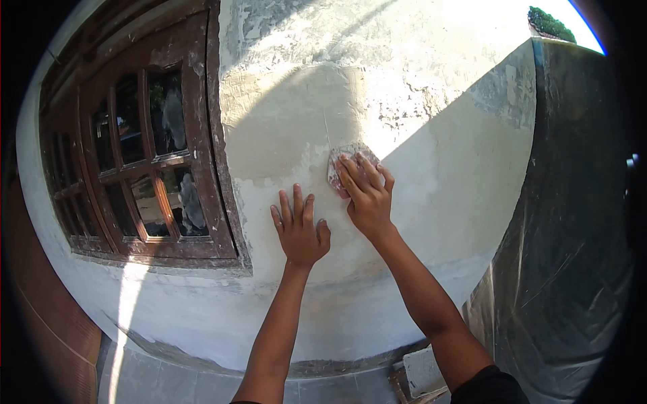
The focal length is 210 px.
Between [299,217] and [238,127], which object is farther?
[299,217]

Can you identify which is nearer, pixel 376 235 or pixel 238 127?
pixel 238 127

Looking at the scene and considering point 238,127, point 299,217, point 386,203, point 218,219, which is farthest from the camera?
point 218,219

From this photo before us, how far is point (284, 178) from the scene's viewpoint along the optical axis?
380 millimetres

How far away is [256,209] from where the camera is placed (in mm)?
402

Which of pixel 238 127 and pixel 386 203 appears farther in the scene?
pixel 386 203

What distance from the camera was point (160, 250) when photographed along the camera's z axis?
46.1 centimetres

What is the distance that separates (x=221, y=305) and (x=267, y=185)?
444 mm

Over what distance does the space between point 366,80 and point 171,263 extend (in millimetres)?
689

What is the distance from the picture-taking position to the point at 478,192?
44.6 centimetres

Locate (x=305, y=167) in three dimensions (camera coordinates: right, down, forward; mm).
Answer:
(-32, -72, 375)

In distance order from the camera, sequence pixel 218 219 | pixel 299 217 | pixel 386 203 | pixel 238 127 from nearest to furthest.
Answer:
pixel 238 127
pixel 386 203
pixel 299 217
pixel 218 219

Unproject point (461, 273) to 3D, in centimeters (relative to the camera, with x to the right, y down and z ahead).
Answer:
(50.9, 24.7, 61.1)

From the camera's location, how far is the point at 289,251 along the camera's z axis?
424mm

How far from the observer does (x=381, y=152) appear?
0.377 metres

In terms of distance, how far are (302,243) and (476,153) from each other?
466 mm

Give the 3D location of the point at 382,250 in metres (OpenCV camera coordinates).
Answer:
(0.109, 0.079, 0.362)

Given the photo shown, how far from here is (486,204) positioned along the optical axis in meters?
0.474

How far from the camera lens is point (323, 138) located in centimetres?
35.4

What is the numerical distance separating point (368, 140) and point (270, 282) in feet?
1.342

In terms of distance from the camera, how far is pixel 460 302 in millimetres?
792

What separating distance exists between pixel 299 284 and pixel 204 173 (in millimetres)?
306

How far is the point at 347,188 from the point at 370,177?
44 mm
